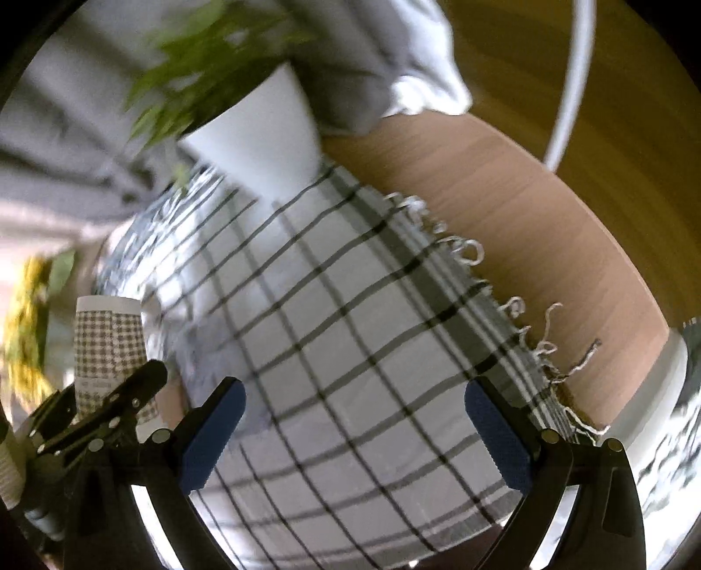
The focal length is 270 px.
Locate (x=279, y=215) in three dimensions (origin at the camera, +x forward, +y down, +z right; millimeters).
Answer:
(316, -108, -93)

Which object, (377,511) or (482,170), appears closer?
(377,511)

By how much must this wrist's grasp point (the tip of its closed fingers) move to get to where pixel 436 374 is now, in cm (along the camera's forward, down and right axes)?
(8.3, 2.4, 6.8)

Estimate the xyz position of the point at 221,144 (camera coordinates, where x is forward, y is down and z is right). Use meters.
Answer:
(0.207, -0.152, -0.128)

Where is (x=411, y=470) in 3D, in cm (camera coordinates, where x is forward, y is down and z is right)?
(19.3, 14.4, 4.9)

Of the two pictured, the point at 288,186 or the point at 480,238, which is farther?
the point at 288,186

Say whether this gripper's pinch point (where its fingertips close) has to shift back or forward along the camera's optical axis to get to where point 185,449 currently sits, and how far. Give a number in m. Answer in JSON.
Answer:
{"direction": "back", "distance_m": 0.070}

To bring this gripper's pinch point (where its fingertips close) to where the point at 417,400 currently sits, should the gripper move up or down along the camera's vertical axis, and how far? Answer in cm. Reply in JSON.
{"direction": "down", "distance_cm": 4.6}

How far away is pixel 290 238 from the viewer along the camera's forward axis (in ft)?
0.982

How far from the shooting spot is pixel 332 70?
0.825ft

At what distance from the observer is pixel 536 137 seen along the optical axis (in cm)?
22.0

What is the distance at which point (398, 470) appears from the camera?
19.7cm

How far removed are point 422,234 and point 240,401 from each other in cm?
21.3

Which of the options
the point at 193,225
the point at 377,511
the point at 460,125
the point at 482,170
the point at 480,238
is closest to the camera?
the point at 377,511

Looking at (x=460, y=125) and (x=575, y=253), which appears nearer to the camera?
(x=575, y=253)

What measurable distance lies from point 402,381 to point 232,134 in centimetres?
27.4

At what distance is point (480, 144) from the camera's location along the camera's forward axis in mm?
271

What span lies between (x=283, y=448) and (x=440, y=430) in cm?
15.0

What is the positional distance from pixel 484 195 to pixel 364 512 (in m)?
0.339

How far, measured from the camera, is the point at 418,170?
0.284 metres

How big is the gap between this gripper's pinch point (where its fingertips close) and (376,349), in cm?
10.7

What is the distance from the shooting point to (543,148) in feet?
0.728

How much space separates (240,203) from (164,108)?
197 millimetres

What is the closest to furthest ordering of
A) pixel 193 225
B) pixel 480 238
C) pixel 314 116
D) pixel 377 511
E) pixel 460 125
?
pixel 377 511 < pixel 480 238 < pixel 460 125 < pixel 314 116 < pixel 193 225

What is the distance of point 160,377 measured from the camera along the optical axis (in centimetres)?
13.8

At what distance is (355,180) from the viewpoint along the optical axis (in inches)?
11.29

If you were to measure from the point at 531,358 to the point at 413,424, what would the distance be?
11.5 cm
